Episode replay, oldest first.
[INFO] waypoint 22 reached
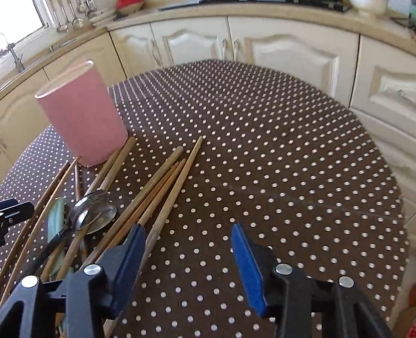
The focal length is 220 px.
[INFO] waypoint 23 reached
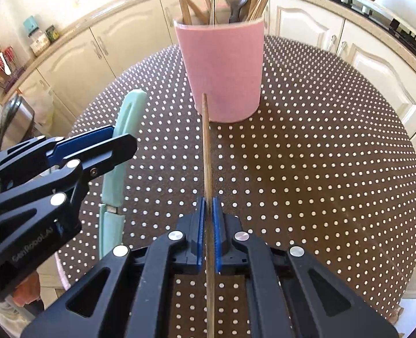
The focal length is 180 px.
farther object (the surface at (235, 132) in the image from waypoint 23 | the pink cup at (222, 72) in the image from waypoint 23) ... The surface at (235, 132) in the image from waypoint 23
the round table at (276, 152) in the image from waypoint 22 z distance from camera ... 22.0 cm
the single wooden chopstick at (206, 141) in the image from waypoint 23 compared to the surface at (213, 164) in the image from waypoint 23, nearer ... The single wooden chopstick at (206, 141) in the image from waypoint 23
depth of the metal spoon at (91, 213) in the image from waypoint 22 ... 17.5 cm
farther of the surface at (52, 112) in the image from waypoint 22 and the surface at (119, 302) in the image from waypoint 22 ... The surface at (52, 112) in the image from waypoint 22
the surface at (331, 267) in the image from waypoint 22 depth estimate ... 13.4 cm
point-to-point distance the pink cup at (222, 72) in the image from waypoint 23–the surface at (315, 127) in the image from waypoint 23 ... 12.6 cm
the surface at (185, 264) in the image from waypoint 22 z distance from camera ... 15.7 cm
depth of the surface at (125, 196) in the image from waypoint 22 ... 21.2 cm
